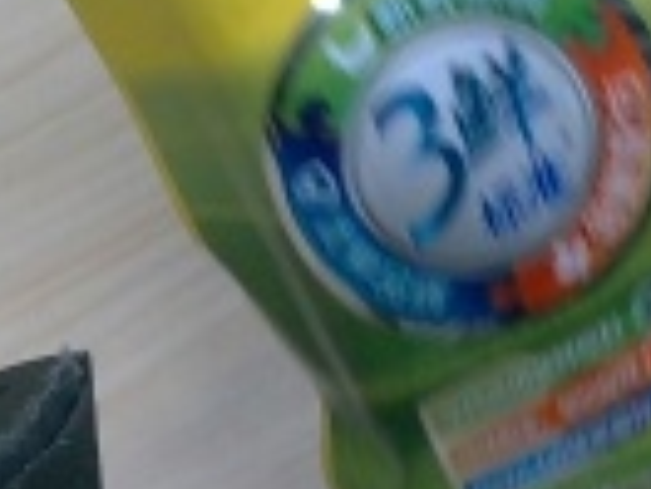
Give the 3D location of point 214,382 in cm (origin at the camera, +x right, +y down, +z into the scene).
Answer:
(-1.9, 2.4, 18.7)

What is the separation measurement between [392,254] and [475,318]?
14mm

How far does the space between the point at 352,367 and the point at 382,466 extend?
18 millimetres

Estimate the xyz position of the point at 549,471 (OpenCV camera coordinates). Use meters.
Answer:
(0.030, 0.030, 0.139)

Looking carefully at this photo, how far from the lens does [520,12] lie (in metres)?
0.118

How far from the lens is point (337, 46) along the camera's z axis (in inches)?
4.55

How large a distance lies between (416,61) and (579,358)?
43 millimetres

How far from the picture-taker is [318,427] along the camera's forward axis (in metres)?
0.182

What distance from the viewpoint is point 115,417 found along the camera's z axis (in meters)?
0.183

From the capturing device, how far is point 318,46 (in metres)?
0.115

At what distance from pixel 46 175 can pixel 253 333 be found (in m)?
0.056

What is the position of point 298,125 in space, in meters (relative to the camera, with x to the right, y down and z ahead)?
(-0.003, -0.012, 0.117)

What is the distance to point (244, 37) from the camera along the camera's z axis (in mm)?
114

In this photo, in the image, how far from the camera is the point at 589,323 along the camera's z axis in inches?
5.14

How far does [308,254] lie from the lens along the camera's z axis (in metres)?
0.123

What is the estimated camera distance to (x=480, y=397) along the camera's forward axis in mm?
133

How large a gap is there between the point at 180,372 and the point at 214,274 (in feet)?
0.073

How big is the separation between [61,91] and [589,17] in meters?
0.140
